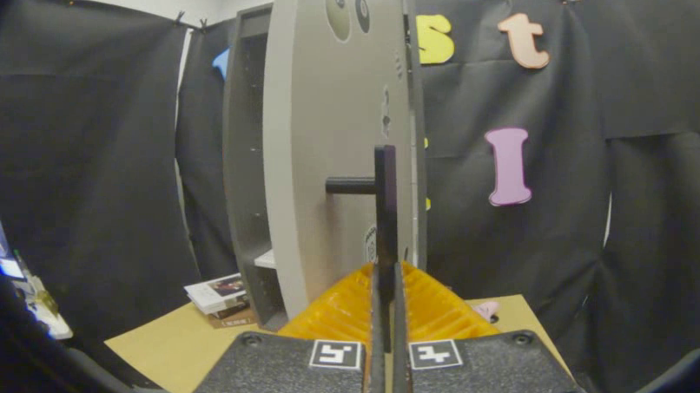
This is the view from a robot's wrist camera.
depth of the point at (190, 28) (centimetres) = 107.7
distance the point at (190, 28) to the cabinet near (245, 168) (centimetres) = 121.3
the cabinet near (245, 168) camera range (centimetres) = 60.8
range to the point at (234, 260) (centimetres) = 117.5
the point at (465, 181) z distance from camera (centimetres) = 91.7
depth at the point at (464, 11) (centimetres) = 83.0
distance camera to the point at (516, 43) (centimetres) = 78.5
